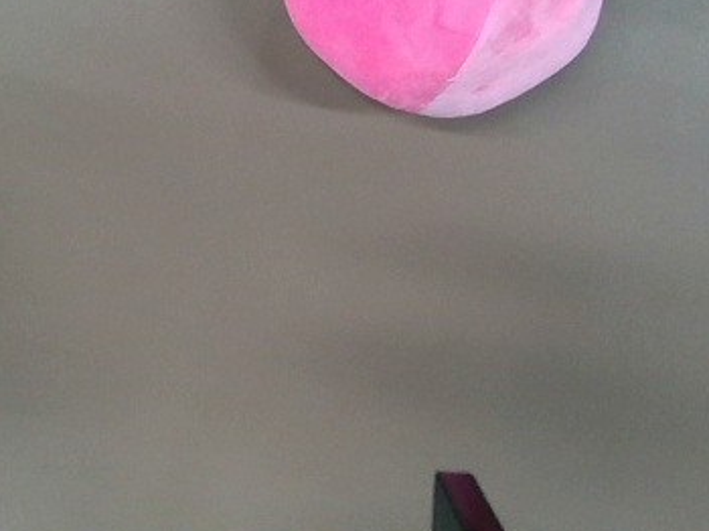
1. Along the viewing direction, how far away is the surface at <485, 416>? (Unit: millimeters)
623 mm
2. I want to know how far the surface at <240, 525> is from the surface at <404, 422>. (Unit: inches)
6.2 in
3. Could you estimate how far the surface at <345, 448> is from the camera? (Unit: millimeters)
621 mm
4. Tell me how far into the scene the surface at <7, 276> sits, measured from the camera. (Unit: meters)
0.553 m
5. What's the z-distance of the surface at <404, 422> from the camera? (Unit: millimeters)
618 mm
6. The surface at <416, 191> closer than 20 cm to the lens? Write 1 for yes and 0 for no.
0
